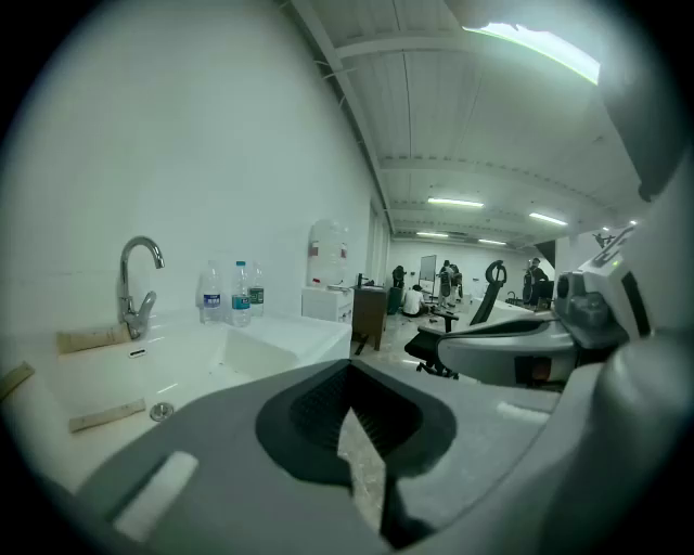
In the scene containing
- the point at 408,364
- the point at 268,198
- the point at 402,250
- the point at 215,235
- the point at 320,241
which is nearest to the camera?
the point at 215,235

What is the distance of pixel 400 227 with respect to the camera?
15.090 ft

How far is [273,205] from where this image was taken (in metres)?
0.784

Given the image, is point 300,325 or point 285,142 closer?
point 300,325

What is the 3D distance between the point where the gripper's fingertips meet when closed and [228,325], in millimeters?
584

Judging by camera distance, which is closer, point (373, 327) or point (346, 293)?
point (346, 293)

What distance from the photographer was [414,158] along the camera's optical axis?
2.309 m

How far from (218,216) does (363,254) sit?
2292mm

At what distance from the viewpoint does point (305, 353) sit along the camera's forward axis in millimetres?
380

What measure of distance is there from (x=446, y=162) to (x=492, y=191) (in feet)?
4.929

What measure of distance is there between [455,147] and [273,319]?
3.105 meters

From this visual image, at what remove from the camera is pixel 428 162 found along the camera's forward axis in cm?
225.2

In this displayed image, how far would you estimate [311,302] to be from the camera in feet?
3.595

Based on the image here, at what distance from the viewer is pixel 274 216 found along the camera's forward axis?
80.2cm

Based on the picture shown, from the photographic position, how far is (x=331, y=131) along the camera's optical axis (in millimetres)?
1218

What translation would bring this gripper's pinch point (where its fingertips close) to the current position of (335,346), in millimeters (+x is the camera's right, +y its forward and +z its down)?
(-44, 314, 133)

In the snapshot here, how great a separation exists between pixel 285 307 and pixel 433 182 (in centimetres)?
361.6

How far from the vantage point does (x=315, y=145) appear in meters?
1.035

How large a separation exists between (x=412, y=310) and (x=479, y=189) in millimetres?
3129

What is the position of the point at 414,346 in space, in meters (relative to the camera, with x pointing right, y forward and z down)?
(0.509, 1.163, 0.531)

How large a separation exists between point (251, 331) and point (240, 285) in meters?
0.161

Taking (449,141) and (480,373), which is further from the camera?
(449,141)

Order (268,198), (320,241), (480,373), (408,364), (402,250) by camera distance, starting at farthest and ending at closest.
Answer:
(402,250) → (408,364) → (320,241) → (268,198) → (480,373)

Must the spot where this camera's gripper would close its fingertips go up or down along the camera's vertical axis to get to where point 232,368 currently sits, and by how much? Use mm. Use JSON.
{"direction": "down", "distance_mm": 234}

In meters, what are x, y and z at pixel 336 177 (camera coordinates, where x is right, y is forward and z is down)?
(-0.120, 1.446, -0.985)

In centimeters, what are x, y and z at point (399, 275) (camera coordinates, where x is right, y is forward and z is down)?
(146.1, 460.4, -6.0)

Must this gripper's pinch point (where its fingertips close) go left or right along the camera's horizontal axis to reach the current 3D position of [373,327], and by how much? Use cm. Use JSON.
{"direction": "right", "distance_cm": 29.9}
